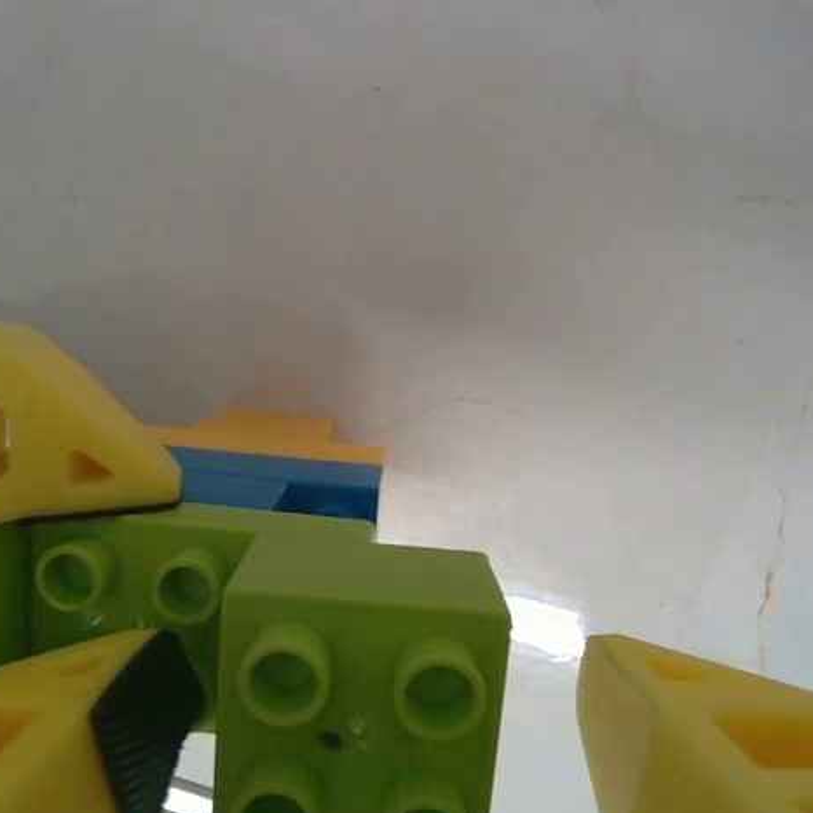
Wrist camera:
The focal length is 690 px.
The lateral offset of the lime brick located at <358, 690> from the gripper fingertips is 2 millimeters to the left.
